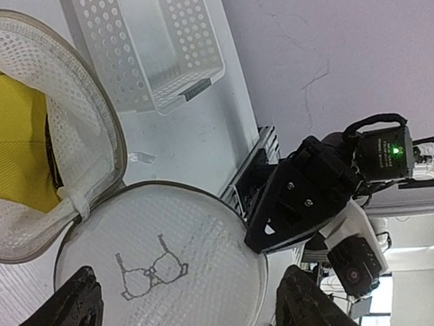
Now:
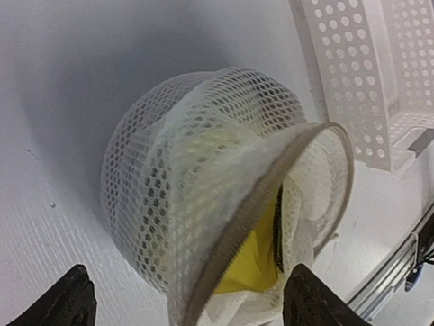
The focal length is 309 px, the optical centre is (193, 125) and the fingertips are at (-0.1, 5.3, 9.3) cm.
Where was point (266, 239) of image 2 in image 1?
[42, 170]
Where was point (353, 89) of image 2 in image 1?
[111, 47]
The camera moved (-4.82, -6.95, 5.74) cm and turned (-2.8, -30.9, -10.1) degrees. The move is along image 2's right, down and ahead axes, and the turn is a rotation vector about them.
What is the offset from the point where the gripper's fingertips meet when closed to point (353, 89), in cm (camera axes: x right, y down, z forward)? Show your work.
In image 1: (111, 47)
Lens distortion: significant, but it mostly cancels in the depth
Without the rotation = (111, 47) rotated by (2.8, 30.9, 10.1) degrees = (298, 31)
Disparity in y = 31 - 89 = -58 px
Pixels from centre = 31 - 125 = -94 px
Depth = (focal length * move down - pixels from centre * move ahead) / disparity = (309 * (-6.95) - (-94) * 5.74) / (-58) = (-2147.55 - (-539.56)) / (-58) = -1607.99 / (-58) = 27.7 cm
Right of the camera ≈ 15.9 cm
Down from the camera ≈ -3.6 cm
From the fingertips = (right, down, depth) - fingertips = (15.9, -3.6, 27.7) - (-0.1, 5.3, 9.3) = (16.0, -8.9, 18.4) cm
Between the fingers? no
